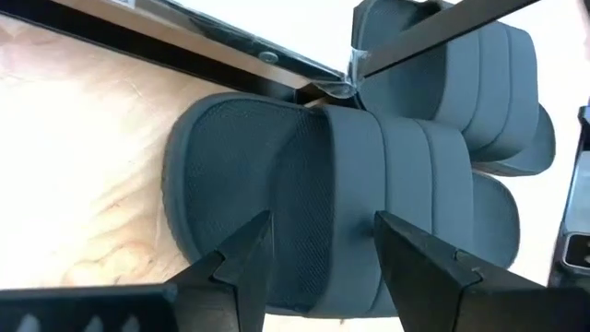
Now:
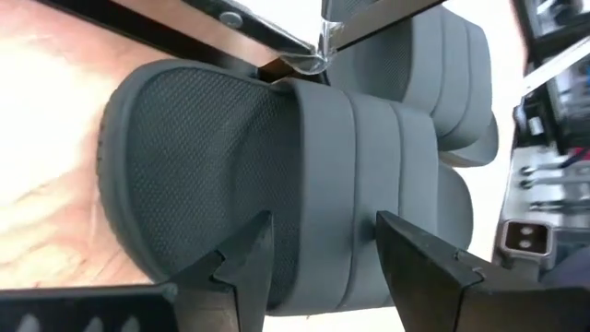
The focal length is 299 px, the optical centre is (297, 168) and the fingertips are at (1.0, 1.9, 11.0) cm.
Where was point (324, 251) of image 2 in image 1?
[354, 258]
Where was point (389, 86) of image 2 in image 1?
[424, 103]
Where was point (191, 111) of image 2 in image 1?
[237, 136]
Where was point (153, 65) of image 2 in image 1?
[207, 99]
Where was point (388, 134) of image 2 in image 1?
[417, 150]
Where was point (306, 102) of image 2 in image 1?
[336, 126]
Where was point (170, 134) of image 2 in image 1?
[220, 156]
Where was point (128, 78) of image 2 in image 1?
[187, 112]
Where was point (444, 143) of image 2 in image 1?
[484, 154]
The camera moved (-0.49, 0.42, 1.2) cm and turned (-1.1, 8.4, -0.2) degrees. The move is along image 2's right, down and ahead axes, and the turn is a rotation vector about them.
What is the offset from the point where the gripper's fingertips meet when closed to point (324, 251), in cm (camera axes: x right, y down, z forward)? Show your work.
In image 1: (354, 258)
Lens distortion: small
With the camera's turn undone = (354, 258) rotated by (1.1, -8.4, 0.2) degrees = (309, 250)
Shift in x = 309 - 324 = -15 px
Pixels from centre = 309 - 297 = 12 px
Depth = (focal length · move right - pixels from centre · move ahead) / shift = (299 · (-0.49) - 12 · 1.2) / (-15) = (-146.51 - 14.4) / (-15) = -160.91 / (-15) = 10.7 cm
Right of the camera = (x - centre x) · depth / focal length = (324 - 297) · 10.7 / 299 = 1.0 cm
Down from the camera = (y - centre y) · depth / focal length = (251 - 168) · 10.7 / 299 = 3.0 cm
Offset = (right, down, depth) - fingertips = (1.0, 3.0, 10.7) - (1.0, 1.9, 11.0) = (0.0, 1.1, -0.3) cm
Between the fingers? yes
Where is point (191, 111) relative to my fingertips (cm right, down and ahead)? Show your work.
In image 1: (237, 136)
Lens distortion: small, but the shift is too small to rely on once the turn is undone
Depth by eye ≈ 10.1 cm
Right of the camera = (x - centre x) · depth / focal length = (191 - 297) · 10.1 / 299 = -3.6 cm
Down from the camera = (y - centre y) · depth / focal length = (111 - 168) · 10.1 / 299 = -1.9 cm
Offset = (right, down, depth) - fingertips = (-3.6, -1.9, 10.1) - (1.0, 1.9, 11.0) = (-4.6, -3.8, -0.9) cm
Between the fingers? no
